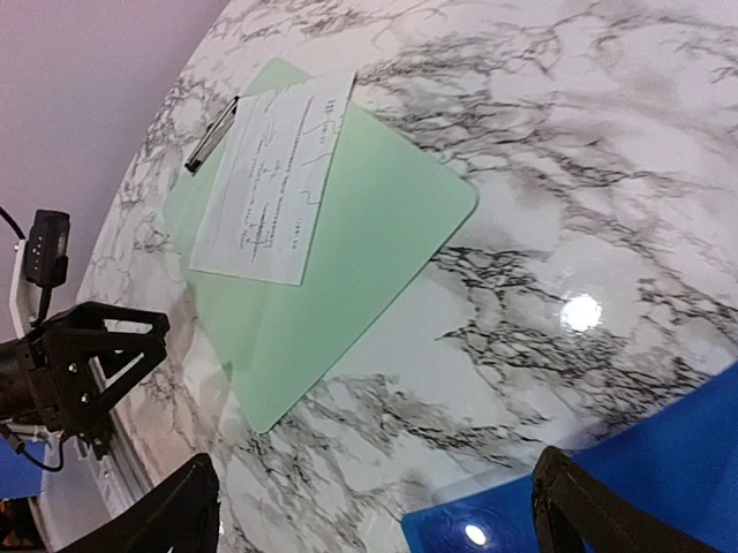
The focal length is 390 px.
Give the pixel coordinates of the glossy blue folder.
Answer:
[623, 485]

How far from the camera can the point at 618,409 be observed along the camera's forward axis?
0.488ft

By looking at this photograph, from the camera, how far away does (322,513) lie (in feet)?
0.701

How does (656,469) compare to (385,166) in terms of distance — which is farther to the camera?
(385,166)

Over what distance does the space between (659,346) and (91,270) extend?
2.320 feet

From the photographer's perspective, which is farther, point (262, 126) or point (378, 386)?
point (262, 126)

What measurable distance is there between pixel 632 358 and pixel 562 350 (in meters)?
0.035

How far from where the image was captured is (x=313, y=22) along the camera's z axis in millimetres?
363

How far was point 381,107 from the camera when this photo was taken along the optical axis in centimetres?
27.3

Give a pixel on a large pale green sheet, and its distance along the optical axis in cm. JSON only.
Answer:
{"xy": [359, 230], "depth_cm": 25.4}

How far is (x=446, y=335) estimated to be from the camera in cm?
20.4

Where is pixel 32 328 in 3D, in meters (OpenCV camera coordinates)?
(-0.228, 0.036, 0.195)

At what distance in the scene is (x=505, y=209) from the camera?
204 mm

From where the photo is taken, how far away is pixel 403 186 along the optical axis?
24.4cm

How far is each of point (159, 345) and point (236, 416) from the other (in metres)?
0.084

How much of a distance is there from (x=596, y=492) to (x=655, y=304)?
12.6cm

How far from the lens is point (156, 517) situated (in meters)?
0.061

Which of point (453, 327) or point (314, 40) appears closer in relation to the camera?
point (453, 327)

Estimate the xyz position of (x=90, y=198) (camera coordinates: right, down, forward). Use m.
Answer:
(-0.466, -0.127, 0.531)
